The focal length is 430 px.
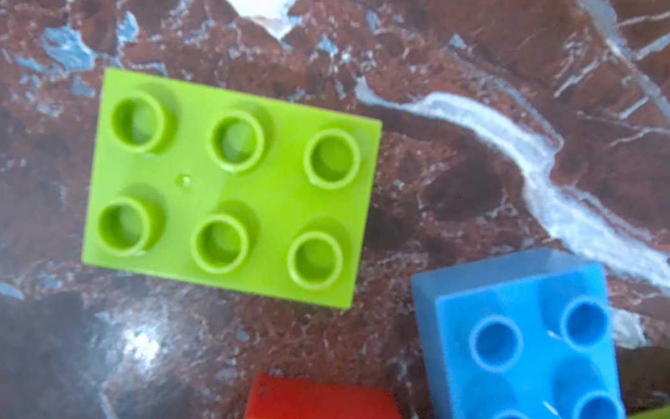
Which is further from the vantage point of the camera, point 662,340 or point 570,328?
point 662,340

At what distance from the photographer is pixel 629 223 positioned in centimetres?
10.0

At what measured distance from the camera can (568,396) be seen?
7.8cm

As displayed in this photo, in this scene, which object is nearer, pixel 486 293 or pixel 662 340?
pixel 486 293

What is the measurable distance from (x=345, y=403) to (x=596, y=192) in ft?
0.23

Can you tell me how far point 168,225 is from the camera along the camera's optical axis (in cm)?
7.4

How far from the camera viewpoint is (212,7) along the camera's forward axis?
90mm

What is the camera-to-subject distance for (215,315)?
94 mm

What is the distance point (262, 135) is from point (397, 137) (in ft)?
0.12

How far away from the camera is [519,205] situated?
97mm

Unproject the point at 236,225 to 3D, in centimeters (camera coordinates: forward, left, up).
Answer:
(7.1, 1.7, -0.3)

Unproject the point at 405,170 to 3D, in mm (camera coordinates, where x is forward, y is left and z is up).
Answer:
(95, -15, 8)

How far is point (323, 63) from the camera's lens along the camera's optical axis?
9.2 centimetres

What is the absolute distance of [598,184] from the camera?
9.9 cm

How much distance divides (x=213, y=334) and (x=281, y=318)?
0.051ft

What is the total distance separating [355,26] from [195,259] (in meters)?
0.06

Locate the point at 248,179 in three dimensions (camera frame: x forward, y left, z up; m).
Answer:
(0.074, 0.015, 0.005)

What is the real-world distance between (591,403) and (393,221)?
0.05 metres

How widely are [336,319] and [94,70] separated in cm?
7.2

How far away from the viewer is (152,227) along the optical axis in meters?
0.07
